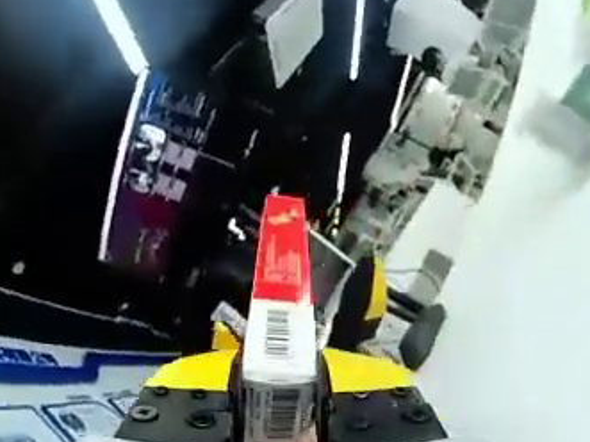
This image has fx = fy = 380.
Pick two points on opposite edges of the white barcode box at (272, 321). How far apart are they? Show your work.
Real span: about 2.2 cm
Opposite edges: (248, 321), (314, 321)
Span in pixels = 314 - 248 = 66 px
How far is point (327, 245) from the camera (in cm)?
78.8
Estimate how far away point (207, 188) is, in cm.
97.0
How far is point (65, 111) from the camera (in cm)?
211.1
